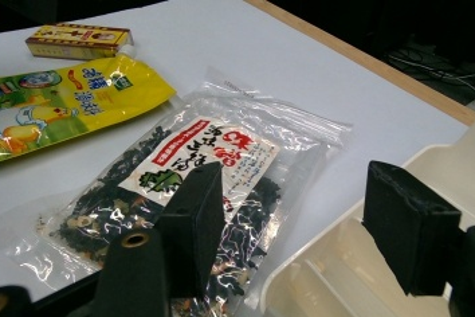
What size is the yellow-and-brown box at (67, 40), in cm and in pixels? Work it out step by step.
Physical span: about 12.4 cm
Endpoints: (29, 38), (122, 45)
Span in pixels = sqrt((122 - 29)^2 + (45 - 38)^2) = 93 px
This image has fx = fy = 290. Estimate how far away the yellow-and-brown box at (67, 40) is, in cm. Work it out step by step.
Depth = focal length * physical span / span in pixels = 290 * 12.4 / 93 = 38.7 cm
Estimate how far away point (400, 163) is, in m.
0.319
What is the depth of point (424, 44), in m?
2.046
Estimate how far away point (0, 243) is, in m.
0.220
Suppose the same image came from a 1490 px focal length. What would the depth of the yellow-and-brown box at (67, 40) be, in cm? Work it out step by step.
Depth = focal length * physical span / span in pixels = 1490 * 12.4 / 93 = 198.7 cm
